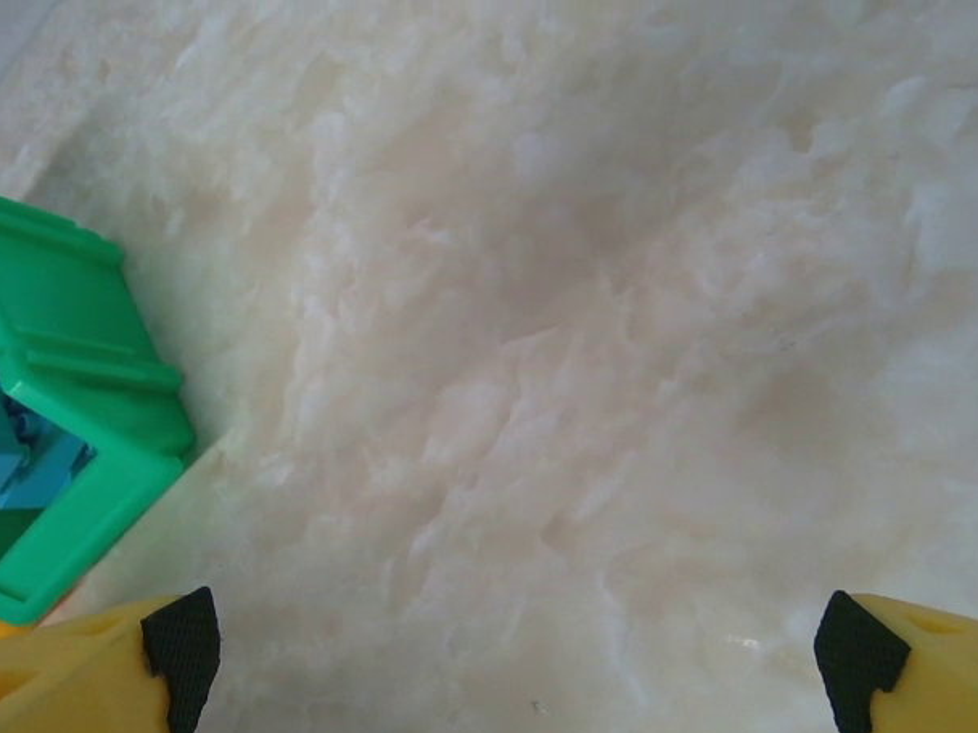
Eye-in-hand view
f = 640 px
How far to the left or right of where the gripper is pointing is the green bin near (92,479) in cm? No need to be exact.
Roughly 17cm to the left.
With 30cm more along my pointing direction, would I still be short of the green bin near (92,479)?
no
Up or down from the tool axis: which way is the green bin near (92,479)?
Go down.
